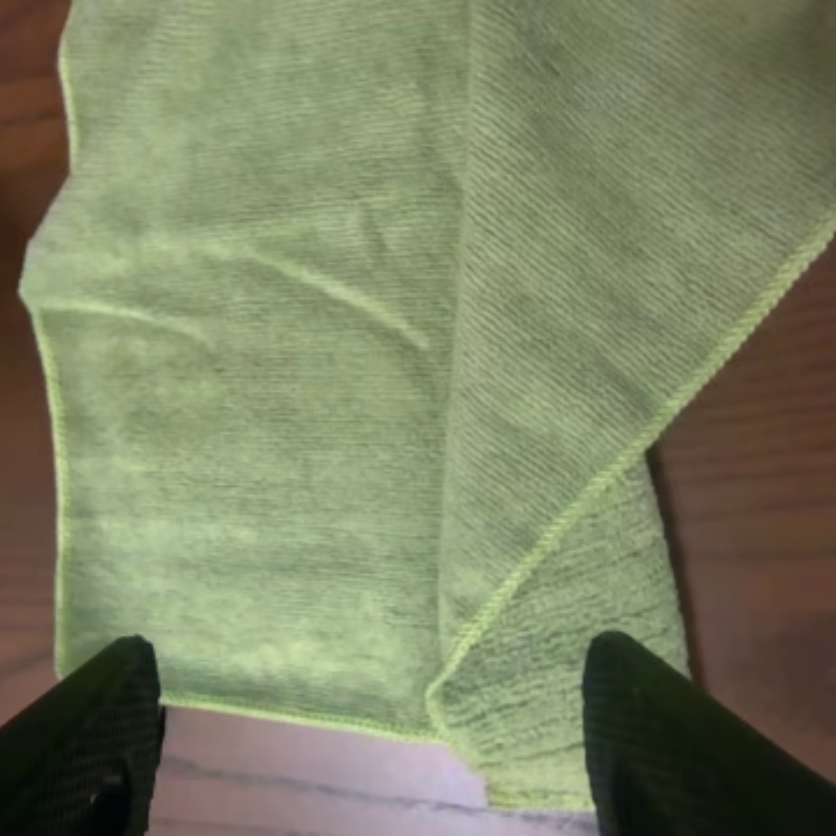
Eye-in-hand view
How far up or down in the gripper frame must the TCP shift to be aligned with the green cloth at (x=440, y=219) in centimeters? -> Around 3.1 centimeters up, I think.
How far in front of the tool tip does the green cloth sit along the approach axis, ignoring sideways offset in centimeters? -> Looks like 15.8 centimeters.
My fingers vs the green cloth: how far apart, left to right in centimeters? -> It's 2.2 centimeters to the right.
